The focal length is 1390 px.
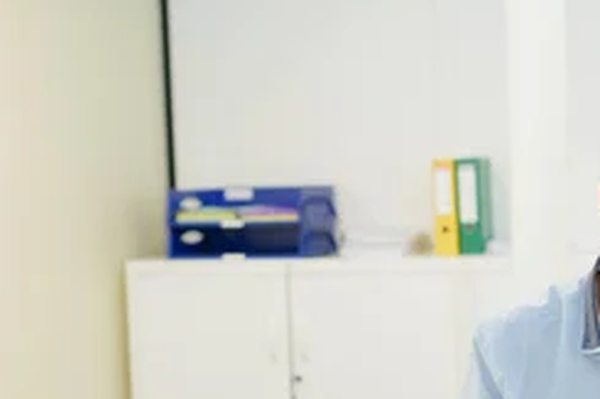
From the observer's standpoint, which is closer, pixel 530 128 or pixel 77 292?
pixel 530 128

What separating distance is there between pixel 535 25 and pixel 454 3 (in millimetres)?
1164

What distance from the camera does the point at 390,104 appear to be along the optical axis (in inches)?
200

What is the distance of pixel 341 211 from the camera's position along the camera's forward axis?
16.8 feet

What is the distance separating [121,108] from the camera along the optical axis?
5064 millimetres

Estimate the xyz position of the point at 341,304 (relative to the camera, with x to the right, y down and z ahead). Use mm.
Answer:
(140, 354, 4656)

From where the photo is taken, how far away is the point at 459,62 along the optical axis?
16.4 ft

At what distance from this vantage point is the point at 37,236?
178 inches

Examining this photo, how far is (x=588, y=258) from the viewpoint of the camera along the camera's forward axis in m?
4.40

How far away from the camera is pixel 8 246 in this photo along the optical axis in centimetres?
438

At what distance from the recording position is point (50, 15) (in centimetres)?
465

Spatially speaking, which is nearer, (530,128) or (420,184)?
(530,128)

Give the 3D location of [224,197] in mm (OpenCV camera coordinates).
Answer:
(-269, -7, 4947)

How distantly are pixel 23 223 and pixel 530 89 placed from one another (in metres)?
1.68

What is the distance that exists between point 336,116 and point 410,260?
78 cm

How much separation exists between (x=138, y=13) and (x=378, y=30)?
0.89 m

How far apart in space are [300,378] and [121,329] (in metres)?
0.71

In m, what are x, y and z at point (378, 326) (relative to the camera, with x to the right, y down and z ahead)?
(0.26, 0.43, 4.62)

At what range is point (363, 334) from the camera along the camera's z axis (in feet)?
15.2

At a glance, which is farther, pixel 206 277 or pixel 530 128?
pixel 206 277

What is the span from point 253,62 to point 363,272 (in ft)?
3.45
